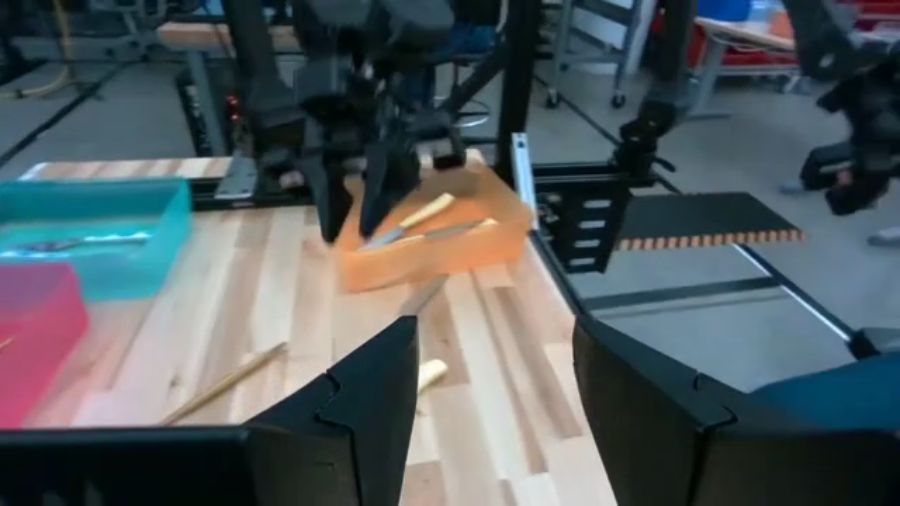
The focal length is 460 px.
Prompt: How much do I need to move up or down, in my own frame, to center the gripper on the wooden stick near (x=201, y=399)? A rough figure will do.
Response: Down: 21 cm.

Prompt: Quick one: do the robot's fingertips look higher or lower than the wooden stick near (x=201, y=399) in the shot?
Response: Higher.

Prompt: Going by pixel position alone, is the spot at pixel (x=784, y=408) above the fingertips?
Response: No.

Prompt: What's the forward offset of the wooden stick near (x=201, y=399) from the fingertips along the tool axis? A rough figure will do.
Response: 25 cm.

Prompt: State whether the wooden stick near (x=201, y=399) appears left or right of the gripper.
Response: Left.

